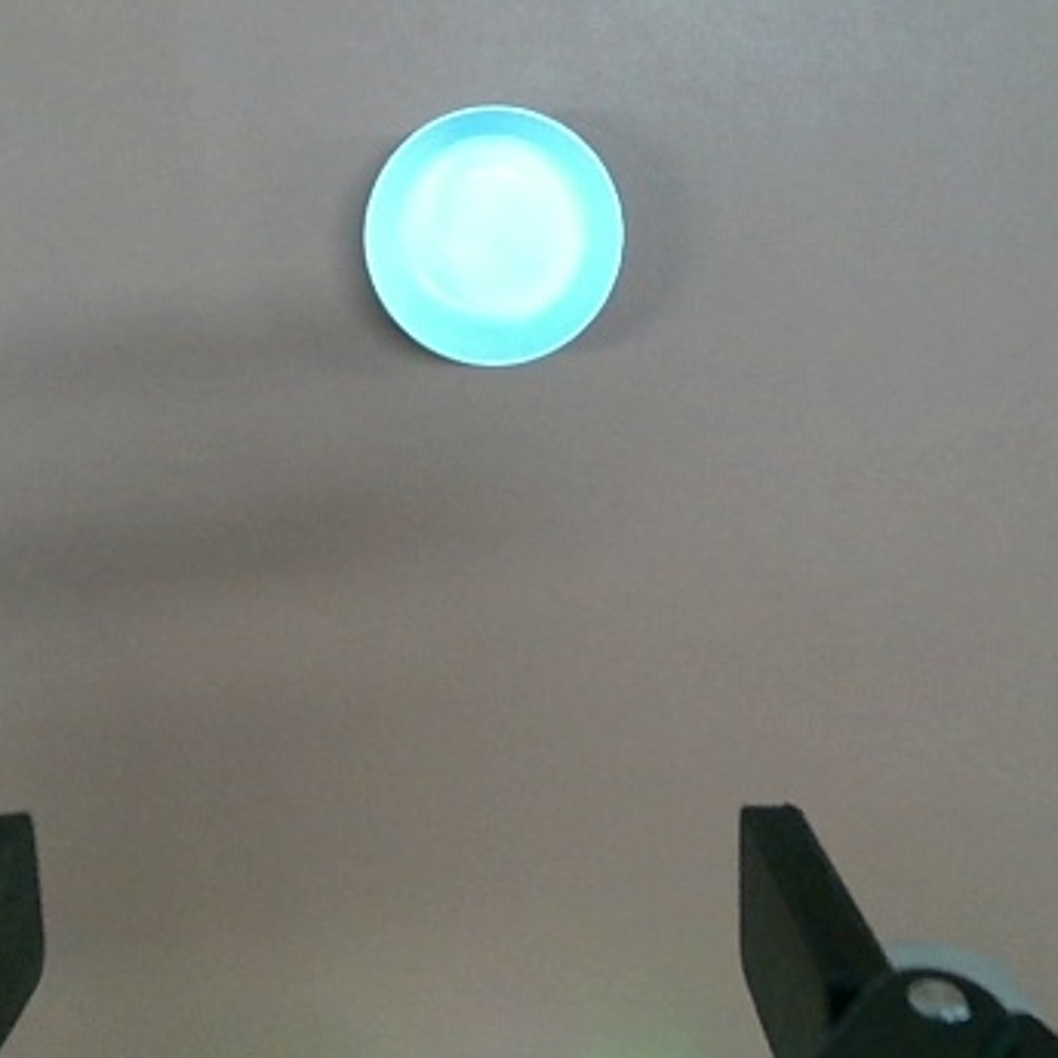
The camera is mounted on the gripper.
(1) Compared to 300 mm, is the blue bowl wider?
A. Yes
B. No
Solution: B. No
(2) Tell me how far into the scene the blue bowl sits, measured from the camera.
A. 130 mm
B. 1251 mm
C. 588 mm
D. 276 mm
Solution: C. 588 mm
